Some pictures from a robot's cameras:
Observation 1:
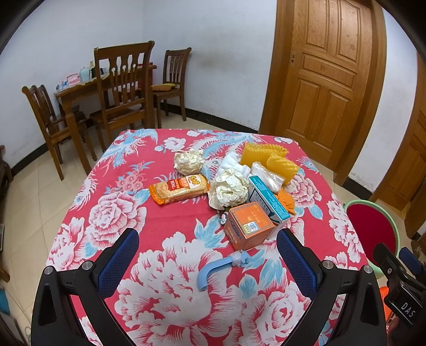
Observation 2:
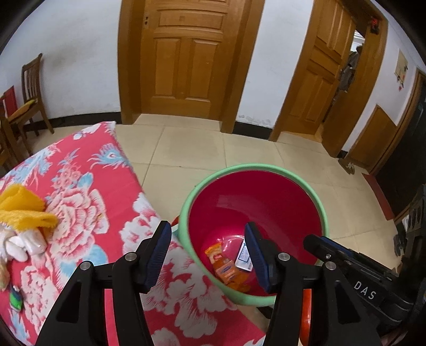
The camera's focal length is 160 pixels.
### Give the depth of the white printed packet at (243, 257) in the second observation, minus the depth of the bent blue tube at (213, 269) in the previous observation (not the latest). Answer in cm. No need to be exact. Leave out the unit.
23

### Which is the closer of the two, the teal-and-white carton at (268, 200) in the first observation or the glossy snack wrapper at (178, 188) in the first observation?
teal-and-white carton

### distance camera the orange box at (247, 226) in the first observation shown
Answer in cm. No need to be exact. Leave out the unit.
18

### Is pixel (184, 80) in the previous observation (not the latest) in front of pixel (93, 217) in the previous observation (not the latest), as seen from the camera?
no

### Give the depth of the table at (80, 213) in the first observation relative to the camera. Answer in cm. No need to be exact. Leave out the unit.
23

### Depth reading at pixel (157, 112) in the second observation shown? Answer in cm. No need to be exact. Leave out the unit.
142

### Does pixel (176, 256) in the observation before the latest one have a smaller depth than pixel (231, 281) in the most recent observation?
yes

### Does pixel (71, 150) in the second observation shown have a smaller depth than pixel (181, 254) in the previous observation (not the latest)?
no

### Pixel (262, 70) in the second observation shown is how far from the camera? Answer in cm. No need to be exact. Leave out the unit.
96

